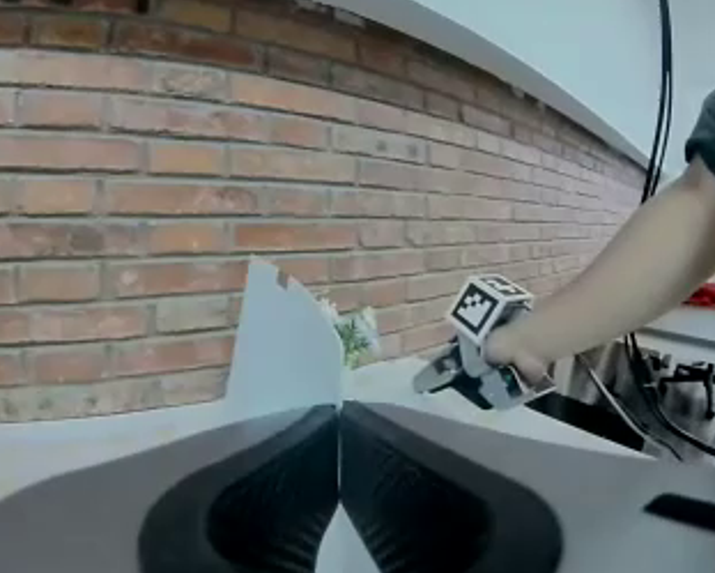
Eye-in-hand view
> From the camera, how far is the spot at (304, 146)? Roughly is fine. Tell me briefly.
Around 55 cm.
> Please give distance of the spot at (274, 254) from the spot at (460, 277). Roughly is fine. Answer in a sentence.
They're about 49 cm apart.
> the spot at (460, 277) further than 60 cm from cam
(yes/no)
yes
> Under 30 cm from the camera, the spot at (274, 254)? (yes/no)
no
